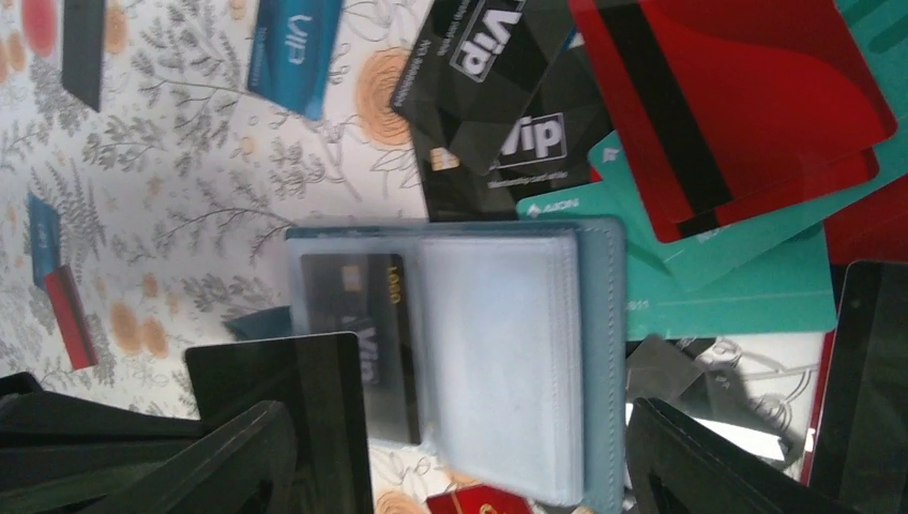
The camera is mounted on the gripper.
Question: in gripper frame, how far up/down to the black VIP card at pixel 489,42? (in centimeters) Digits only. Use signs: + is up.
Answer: 7

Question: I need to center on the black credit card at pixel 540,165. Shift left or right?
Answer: right

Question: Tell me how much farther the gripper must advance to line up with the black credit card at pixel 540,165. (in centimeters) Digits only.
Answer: 9

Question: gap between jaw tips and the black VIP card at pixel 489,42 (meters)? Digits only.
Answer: 0.13

